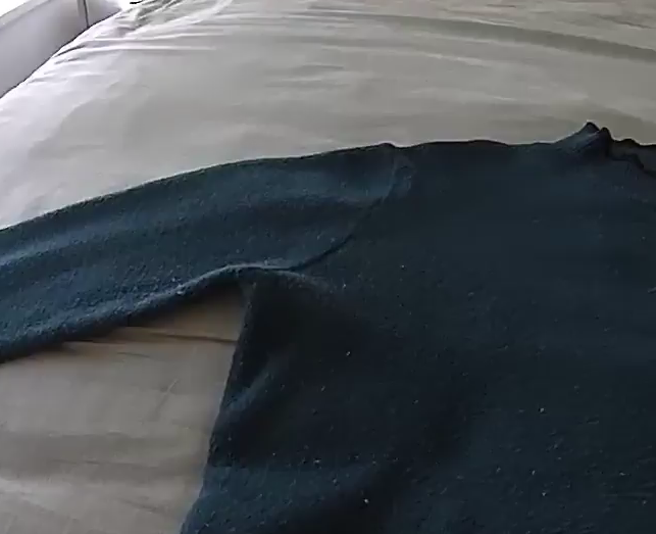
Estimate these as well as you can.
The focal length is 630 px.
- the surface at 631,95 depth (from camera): 21.4 inches
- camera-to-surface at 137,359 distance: 11.4 inches
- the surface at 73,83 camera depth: 25.3 inches
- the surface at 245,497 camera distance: 8.7 inches
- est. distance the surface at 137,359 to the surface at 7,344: 3.1 inches
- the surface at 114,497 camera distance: 9.0 inches
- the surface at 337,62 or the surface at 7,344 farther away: the surface at 337,62
